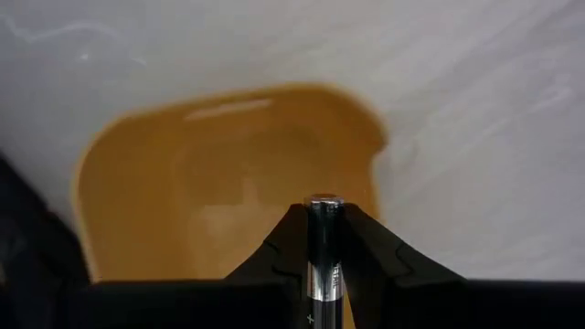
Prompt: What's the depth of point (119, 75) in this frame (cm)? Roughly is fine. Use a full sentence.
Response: Relative to the camera, point (119, 75) sits at a depth of 14 centimeters.

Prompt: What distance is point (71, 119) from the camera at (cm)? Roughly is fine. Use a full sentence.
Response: From the viewpoint of this photo, point (71, 119) is 15 centimeters away.

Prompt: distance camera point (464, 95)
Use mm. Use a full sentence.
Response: The depth of point (464, 95) is 157 millimeters.

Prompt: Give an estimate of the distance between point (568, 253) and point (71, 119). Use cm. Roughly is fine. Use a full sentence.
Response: The distance separating point (568, 253) and point (71, 119) is roughly 29 centimeters.

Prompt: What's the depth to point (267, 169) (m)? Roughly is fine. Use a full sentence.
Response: Point (267, 169) has a depth from the camera of 0.15 meters.

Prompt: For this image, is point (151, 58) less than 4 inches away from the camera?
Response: nope

